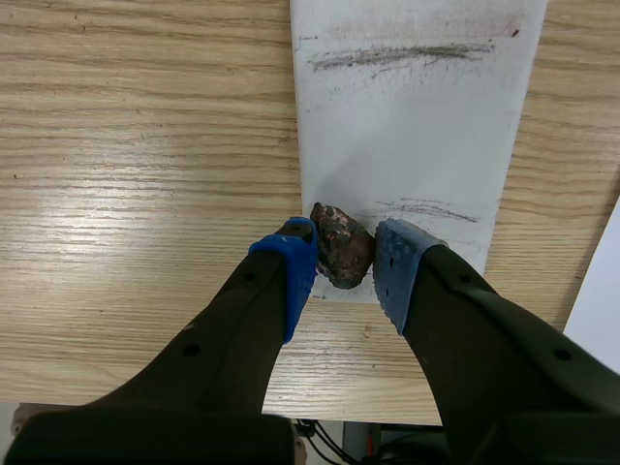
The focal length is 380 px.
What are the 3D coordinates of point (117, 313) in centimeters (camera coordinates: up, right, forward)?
(-3.3, -8.6, 16.7)

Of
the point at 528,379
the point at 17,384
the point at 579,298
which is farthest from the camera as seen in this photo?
the point at 17,384

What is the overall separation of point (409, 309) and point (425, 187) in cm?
3.9

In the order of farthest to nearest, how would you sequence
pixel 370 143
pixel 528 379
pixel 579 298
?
pixel 579 298 → pixel 370 143 → pixel 528 379

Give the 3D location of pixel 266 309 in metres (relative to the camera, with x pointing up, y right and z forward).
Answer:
(-0.018, -0.012, 0.100)

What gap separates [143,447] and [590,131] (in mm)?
137

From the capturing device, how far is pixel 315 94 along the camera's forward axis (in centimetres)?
10.1

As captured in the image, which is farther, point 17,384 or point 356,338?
point 17,384

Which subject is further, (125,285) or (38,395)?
(38,395)

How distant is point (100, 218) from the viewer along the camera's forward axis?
0.465 ft

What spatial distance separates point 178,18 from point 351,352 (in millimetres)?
140

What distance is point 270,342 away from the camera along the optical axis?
109 millimetres

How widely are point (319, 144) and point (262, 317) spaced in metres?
0.05

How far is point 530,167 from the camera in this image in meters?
0.12

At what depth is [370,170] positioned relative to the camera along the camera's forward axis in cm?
11.2

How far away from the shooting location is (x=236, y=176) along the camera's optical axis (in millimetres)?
129

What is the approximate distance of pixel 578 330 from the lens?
0.15 meters

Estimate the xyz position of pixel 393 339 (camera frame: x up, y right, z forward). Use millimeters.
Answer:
(-43, 34, 163)

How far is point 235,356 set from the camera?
81mm

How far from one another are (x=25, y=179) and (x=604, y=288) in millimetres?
216

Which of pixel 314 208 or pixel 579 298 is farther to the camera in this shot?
pixel 579 298

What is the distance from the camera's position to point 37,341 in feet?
0.59

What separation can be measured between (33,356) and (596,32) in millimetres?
257
